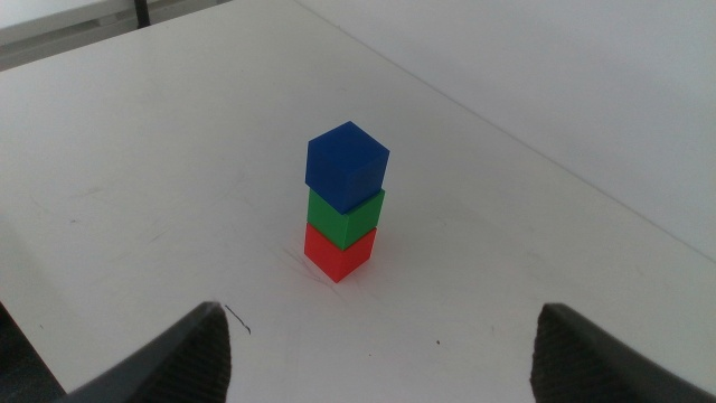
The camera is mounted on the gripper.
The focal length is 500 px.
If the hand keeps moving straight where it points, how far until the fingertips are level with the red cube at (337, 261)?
About 339 mm, forward only.
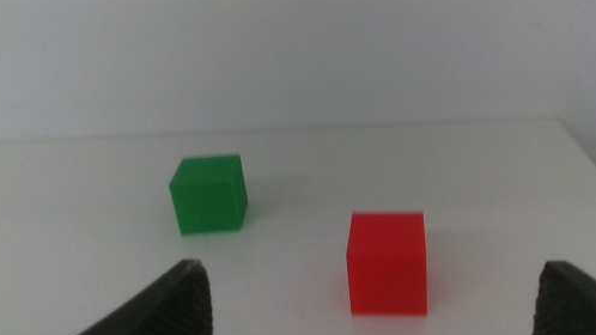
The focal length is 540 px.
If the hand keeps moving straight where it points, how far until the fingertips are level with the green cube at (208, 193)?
About 306 mm, forward only.
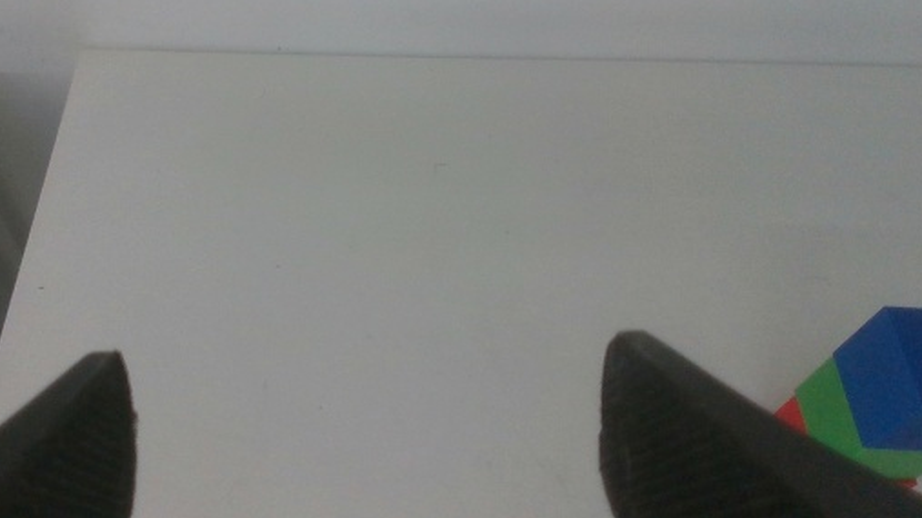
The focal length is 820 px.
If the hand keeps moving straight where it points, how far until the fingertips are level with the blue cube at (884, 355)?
About 220 mm, forward only.
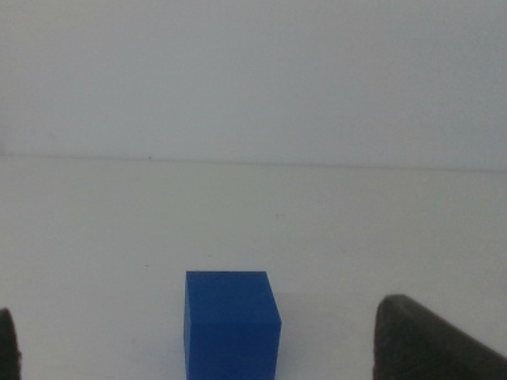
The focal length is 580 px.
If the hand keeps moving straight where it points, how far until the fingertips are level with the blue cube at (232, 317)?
About 174 mm, forward only.
